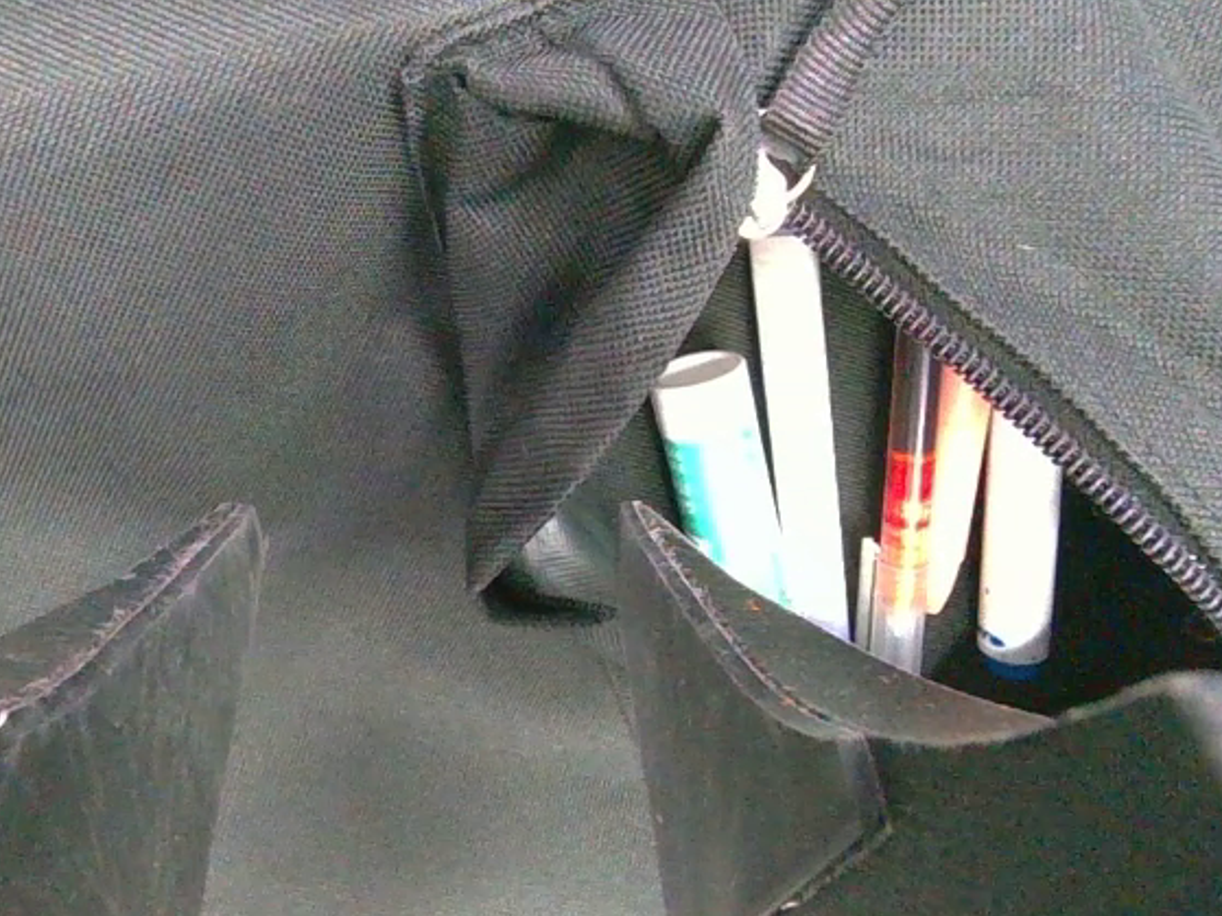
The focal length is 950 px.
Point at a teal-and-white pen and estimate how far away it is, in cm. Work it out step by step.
Position in the image: (718, 471)
Edge pixels: (673, 490), (767, 472)
Size in pixels = √((767 − 673)² + (490 − 472)²) = 96 px
Actual size ≈ 1.9 cm
Distance from the camera = focal length × actual size / size in pixels = 950 × 1.9 / 96 = 18.8 cm
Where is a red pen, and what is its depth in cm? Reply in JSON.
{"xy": [903, 497], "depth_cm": 20.0}
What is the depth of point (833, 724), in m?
0.064
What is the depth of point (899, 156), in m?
0.137
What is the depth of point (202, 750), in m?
0.114
